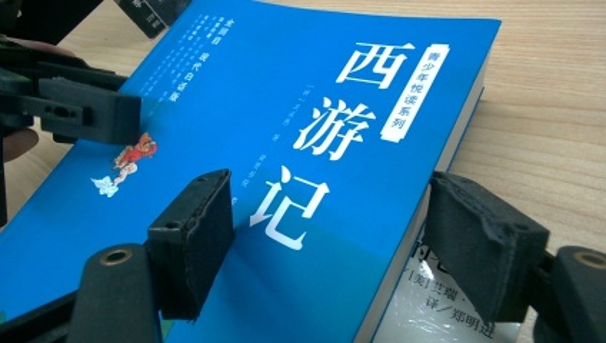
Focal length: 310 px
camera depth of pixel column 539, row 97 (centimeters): 14
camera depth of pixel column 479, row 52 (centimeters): 9
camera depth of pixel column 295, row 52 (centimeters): 14
